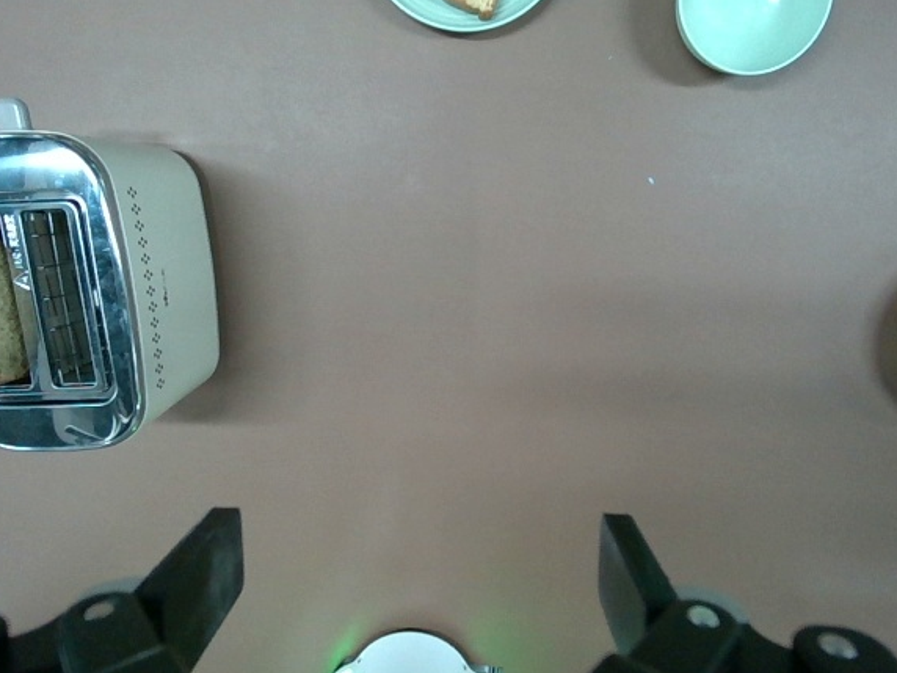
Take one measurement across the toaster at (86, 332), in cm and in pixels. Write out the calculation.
Actual size ≈ 24.5 cm
Edge pixels: (81, 139), (90, 448)
Apparent size = sqrt((90 - 81)^2 + (448 - 139)^2) = 309 px
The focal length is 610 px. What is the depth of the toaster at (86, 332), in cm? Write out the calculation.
Distance = focal length * actual size / apparent size = 610 * 24.5 / 309 = 48.4 cm
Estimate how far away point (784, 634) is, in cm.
70.8
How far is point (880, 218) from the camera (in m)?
0.612
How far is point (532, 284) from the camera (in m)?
0.630
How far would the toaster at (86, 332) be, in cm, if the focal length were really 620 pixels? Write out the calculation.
Distance = focal length * actual size / apparent size = 620 * 24.5 / 309 = 49.2 cm
